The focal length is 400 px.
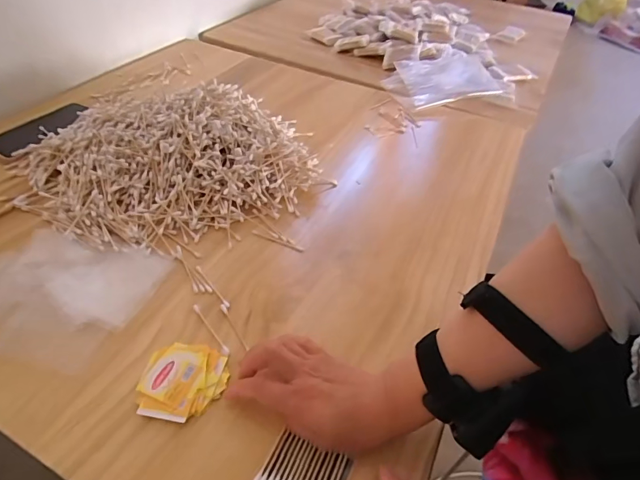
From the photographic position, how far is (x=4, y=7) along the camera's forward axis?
3.028 feet

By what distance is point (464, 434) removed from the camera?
31.8 centimetres

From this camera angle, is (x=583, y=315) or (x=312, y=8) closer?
(x=583, y=315)

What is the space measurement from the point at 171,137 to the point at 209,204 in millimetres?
123

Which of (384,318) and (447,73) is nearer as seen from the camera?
(384,318)

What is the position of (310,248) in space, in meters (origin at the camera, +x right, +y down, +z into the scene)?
(-0.011, 0.011, 0.495)

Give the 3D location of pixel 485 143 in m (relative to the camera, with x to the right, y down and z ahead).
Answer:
(0.291, -0.170, 0.710)

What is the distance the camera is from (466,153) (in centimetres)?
68.7

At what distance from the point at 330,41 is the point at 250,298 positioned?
2.624 ft

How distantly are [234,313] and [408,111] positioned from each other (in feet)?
1.776

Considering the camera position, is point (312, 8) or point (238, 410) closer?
point (238, 410)

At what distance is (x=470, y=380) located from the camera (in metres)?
0.288

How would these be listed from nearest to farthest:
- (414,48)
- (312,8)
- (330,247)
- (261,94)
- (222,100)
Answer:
(330,247), (222,100), (261,94), (414,48), (312,8)

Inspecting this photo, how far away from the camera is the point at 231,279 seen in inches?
17.98

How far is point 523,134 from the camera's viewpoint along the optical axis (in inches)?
29.35

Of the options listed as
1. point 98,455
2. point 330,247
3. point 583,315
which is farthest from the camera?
point 330,247

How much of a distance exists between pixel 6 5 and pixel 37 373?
97.5cm

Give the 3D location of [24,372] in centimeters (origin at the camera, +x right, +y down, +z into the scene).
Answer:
(-26.9, 12.1, 36.6)

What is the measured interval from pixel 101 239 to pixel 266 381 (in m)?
0.295

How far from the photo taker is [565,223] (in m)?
0.246

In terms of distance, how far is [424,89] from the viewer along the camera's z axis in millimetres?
799

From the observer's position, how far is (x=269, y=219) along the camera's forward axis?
53.3cm

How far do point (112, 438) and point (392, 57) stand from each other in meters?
0.892
